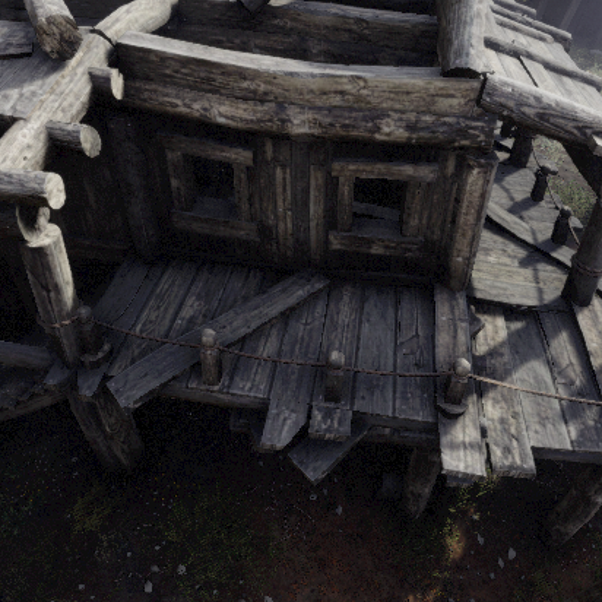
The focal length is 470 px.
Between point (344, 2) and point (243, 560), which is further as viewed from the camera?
point (344, 2)

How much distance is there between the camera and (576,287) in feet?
23.0

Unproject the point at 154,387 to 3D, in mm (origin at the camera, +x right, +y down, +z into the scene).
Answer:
(-1793, 1063, 5775)

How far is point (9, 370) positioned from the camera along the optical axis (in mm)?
7301

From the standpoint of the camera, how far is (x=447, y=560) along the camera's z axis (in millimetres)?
7281

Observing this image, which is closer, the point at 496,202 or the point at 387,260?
the point at 387,260

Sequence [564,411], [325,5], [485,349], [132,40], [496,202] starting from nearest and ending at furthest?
1. [132,40]
2. [564,411]
3. [485,349]
4. [325,5]
5. [496,202]

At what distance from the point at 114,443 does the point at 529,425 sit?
230 inches

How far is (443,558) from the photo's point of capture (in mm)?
7356

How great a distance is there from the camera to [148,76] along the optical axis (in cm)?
577

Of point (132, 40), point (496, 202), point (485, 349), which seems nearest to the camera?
point (132, 40)

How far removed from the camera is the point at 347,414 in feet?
18.9

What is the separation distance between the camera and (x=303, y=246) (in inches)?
279

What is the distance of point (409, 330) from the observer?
6.69 metres

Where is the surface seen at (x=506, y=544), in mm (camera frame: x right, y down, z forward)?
(3308, 3908, 7512)

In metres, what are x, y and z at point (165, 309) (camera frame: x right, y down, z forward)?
(-1.94, 0.11, 6.77)

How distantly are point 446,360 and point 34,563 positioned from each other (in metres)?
6.55

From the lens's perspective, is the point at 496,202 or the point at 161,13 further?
the point at 496,202

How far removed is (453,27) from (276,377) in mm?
4678

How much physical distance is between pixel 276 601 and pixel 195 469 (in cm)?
234

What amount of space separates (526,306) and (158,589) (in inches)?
271

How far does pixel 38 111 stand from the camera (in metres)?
4.72

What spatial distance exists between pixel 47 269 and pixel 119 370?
159 cm
